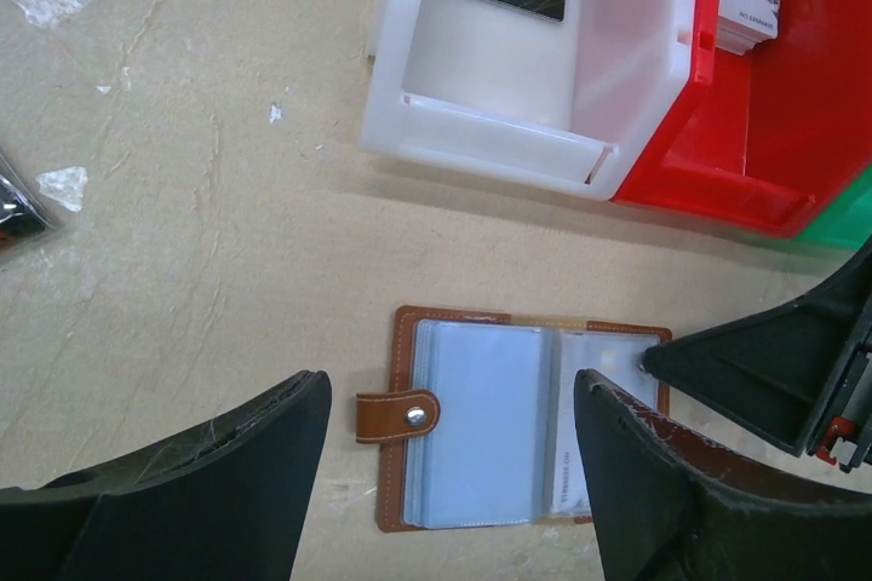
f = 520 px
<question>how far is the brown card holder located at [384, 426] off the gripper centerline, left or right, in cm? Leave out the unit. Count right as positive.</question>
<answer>-3</answer>
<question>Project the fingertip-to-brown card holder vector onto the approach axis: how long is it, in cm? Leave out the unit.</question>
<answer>3</answer>
